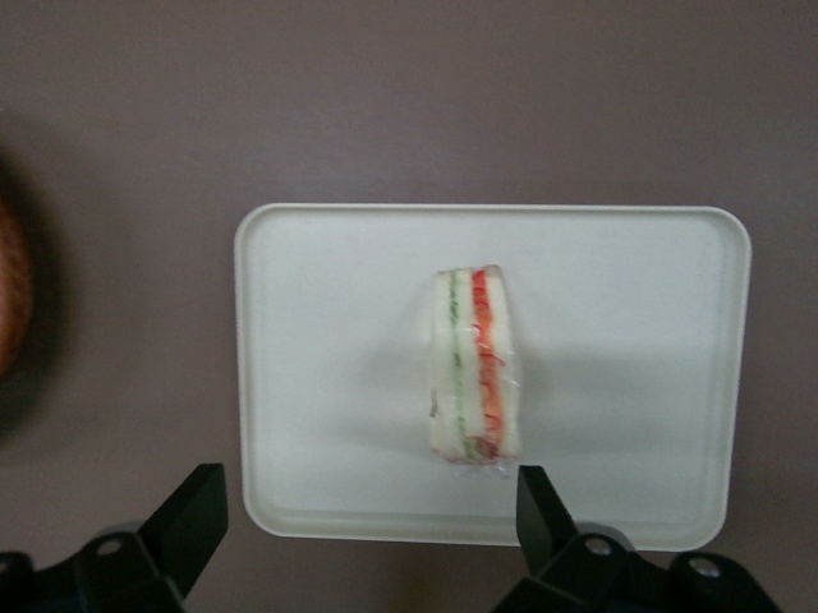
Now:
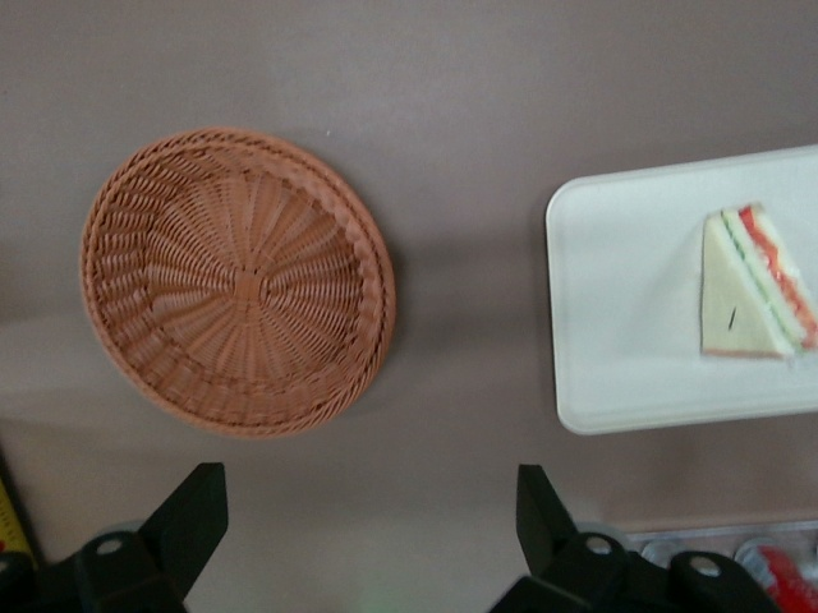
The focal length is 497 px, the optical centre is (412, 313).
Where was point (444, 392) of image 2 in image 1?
[112, 452]
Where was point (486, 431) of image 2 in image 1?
hidden
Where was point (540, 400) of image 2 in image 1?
[231, 482]
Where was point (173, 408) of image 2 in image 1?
out of view
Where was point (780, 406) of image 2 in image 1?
hidden
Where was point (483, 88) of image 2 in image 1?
[181, 84]
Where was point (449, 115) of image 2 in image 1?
[139, 109]
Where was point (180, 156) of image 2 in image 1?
out of view
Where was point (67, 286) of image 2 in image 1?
out of view
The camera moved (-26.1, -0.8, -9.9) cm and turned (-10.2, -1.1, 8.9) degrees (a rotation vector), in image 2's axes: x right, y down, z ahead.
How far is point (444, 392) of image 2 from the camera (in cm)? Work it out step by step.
In image 1: (112, 452)
Lens distortion: small
Corrected for the turn = (112, 452) rotated by (10.2, 1.1, -8.9) degrees = (154, 401)
Disparity in x = 154 - 444 = -290 px
Pixels from centre = 154 - 412 = -258 px
Depth = (focal length * move right - pixels from centre * move ahead) / disparity = (497 * (-26.1) - (-258) * (-9.9)) / (-290) = (-12971.7 - 2554.2) / (-290) = -15525.9 / (-290) = 53.5 cm
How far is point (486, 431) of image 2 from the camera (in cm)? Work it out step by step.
In image 1: hidden, so can't triangulate
Depth by eye: about 54.5 cm
